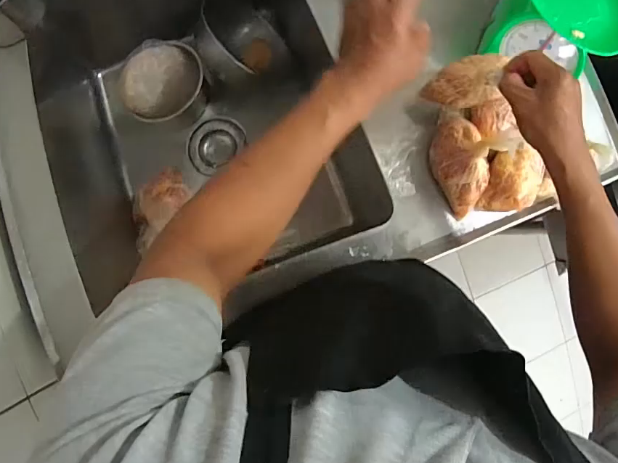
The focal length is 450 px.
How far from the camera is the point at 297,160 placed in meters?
0.39

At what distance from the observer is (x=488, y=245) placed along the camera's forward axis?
4.623ft

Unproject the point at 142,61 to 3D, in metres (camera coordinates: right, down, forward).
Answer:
(-0.280, -0.283, 0.673)

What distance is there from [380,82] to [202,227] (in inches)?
8.00

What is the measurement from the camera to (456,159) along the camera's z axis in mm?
501

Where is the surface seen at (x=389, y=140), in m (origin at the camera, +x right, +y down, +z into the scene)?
(0.100, -0.114, 0.542)

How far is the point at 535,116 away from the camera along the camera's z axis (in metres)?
0.35

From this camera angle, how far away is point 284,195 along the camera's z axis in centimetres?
39.1

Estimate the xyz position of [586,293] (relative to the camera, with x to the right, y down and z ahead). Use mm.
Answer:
(256, 57, 354)

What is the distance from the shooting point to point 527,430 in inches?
8.90

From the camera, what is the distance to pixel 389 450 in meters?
0.19

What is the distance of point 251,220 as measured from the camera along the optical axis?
375mm

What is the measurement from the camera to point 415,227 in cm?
53.9
